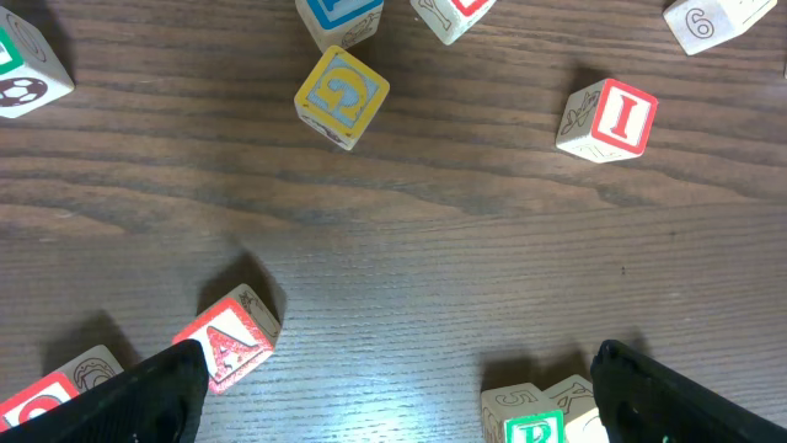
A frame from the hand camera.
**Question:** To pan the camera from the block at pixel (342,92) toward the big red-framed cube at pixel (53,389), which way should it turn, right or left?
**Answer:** Left

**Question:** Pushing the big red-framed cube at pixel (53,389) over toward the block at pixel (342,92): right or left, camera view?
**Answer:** Right

